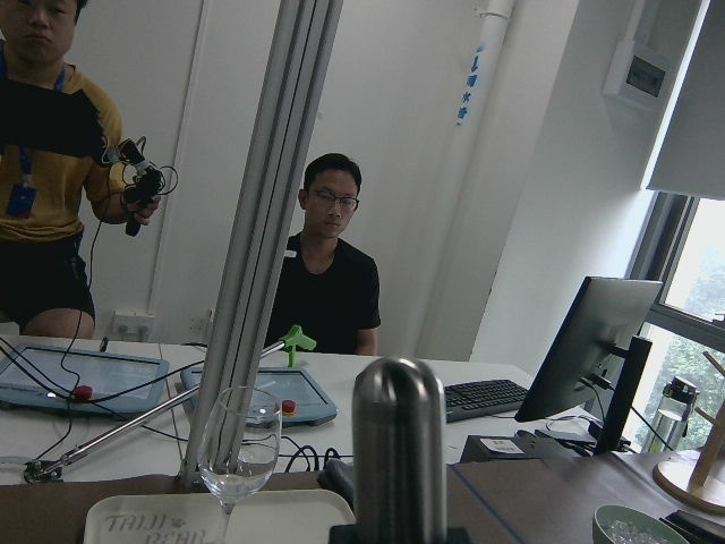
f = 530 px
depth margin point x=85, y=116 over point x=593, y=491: 155 mm
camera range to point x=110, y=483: 638 mm
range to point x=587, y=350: 1096 mm
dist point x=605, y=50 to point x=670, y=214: 985 mm
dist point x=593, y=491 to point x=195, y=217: 2087 mm
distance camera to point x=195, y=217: 2495 mm
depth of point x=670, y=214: 2788 mm
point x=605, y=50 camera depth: 2332 mm
